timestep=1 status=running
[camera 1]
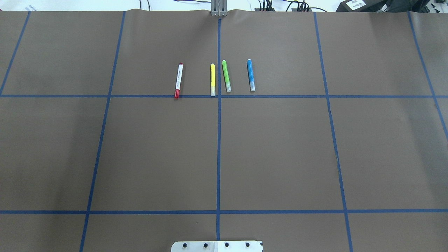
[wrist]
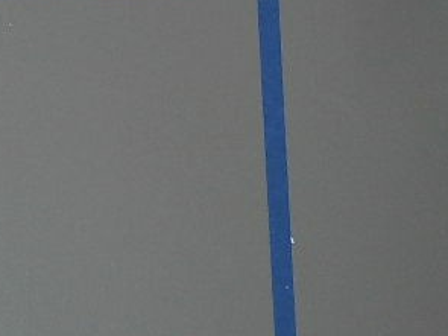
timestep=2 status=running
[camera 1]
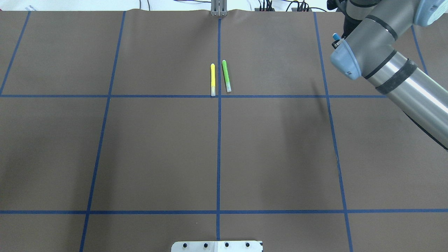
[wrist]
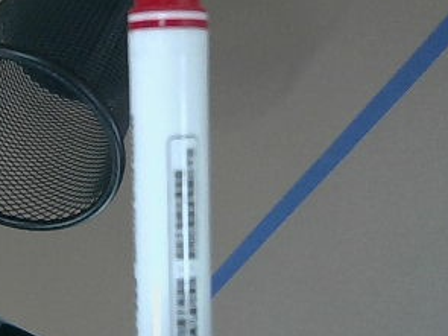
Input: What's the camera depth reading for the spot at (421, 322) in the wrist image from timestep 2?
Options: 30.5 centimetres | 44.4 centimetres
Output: 44.4 centimetres
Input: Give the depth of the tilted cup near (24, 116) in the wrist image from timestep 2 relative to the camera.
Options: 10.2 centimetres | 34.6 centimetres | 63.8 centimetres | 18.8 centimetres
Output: 34.6 centimetres
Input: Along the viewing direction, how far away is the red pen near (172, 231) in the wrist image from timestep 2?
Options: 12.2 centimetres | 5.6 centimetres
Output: 12.2 centimetres
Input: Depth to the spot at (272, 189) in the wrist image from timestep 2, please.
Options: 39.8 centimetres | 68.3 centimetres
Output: 39.8 centimetres
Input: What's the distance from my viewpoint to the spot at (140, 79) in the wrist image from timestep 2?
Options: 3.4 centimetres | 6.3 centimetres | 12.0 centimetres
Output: 12.0 centimetres
